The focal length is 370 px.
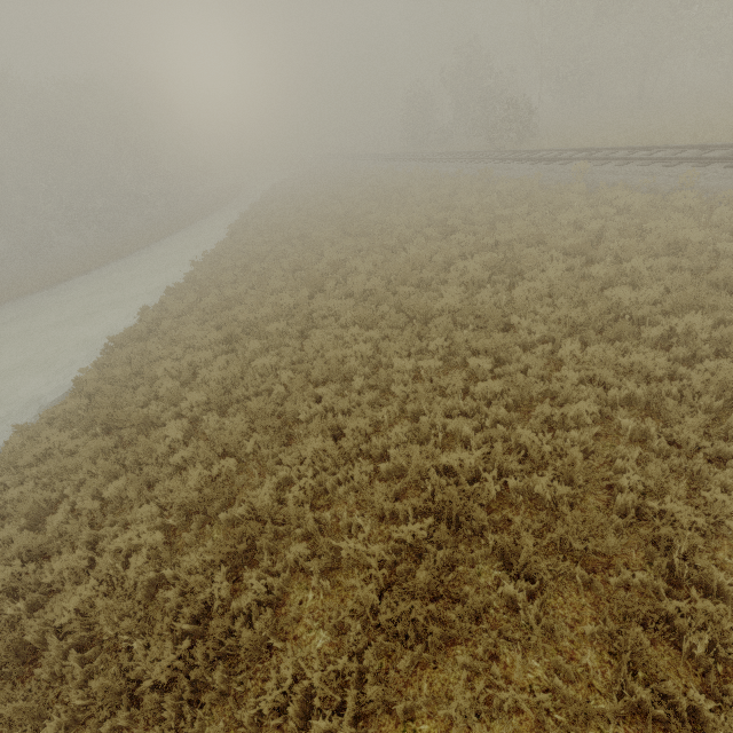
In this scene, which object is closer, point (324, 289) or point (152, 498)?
point (152, 498)

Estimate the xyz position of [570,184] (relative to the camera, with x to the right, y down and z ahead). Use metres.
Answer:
(8.29, -7.36, 14.87)

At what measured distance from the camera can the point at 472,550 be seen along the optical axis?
491 centimetres

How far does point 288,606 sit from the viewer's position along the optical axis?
15.6ft

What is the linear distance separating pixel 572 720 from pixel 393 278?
10.7m

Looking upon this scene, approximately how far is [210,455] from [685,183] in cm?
1644

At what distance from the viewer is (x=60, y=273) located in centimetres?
3055

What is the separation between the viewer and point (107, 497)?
280 inches

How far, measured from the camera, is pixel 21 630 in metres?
5.58

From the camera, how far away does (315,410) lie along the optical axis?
766cm

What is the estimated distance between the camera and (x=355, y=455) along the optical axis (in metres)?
6.58

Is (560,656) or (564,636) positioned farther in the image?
(564,636)

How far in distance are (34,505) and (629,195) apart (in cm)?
1867

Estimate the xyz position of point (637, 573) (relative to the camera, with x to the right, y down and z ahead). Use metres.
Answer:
(3.02, 2.31, 4.09)

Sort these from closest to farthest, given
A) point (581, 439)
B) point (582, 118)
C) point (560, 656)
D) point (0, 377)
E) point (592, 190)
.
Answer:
1. point (560, 656)
2. point (581, 439)
3. point (592, 190)
4. point (0, 377)
5. point (582, 118)

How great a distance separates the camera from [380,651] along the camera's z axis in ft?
13.9

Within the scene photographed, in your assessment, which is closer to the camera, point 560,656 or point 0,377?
point 560,656

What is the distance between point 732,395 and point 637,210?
8.41m

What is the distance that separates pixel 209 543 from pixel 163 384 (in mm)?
6436

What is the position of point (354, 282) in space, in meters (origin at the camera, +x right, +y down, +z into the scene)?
(-0.41, -2.87, 12.51)

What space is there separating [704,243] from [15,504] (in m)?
16.6

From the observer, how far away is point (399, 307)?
10.6m

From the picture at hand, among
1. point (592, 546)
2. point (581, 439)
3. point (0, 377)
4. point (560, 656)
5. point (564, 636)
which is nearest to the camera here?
point (560, 656)
